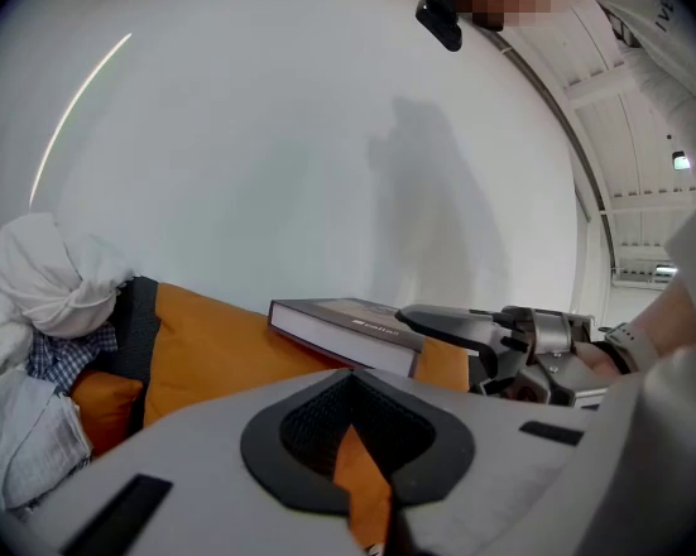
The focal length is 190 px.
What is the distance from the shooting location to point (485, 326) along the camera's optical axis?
133 mm

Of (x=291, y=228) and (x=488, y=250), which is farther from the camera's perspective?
(x=488, y=250)

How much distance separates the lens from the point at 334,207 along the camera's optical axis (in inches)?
15.32

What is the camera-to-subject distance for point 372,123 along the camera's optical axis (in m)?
0.401

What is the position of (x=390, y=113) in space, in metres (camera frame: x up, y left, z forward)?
(0.446, -0.115, 0.413)

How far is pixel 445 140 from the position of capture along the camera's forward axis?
0.465 m

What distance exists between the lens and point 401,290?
441 millimetres

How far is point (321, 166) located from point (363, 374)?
411 millimetres

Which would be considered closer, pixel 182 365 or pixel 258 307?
pixel 182 365

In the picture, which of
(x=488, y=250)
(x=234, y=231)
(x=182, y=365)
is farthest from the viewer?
(x=488, y=250)

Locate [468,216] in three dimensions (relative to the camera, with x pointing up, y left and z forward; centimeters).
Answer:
(18.1, -35.3, 49.3)

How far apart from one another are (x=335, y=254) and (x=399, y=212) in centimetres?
18.6

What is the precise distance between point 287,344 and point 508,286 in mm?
742

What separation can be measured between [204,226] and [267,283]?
17.3cm

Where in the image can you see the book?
(351, 325)

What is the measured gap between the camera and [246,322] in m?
0.194

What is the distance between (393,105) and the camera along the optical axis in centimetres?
41.5

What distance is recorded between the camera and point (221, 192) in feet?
1.067
